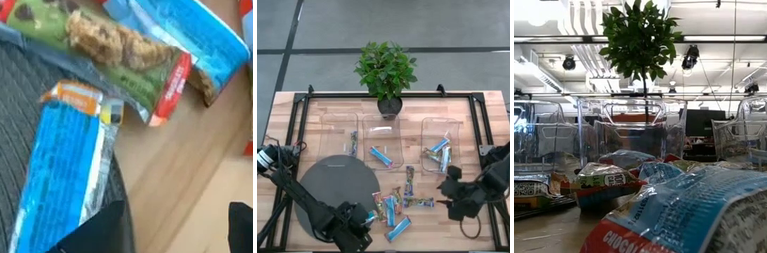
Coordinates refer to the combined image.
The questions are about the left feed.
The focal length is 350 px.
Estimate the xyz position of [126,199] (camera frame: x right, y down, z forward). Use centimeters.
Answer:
(0.0, 3.5, 16.6)

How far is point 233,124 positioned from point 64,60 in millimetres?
97

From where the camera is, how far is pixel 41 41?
15.4cm

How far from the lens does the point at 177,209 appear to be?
0.569 feet

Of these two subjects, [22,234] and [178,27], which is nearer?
[22,234]

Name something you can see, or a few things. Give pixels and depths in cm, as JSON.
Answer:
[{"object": "green bar", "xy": [63, 26], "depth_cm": 15.2}]

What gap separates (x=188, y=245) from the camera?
171 millimetres

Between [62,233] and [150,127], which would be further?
[150,127]

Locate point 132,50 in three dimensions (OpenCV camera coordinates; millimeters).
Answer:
(3, -34, 160)

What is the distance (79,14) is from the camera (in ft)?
0.510

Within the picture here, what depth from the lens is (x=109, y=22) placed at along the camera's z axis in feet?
0.524

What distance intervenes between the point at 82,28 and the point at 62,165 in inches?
2.34

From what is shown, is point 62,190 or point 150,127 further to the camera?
point 150,127

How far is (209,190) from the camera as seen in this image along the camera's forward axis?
0.592ft

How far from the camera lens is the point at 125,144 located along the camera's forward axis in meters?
0.173

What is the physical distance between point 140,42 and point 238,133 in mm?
77

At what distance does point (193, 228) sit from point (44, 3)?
0.127 m

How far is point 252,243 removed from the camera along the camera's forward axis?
8.2 cm
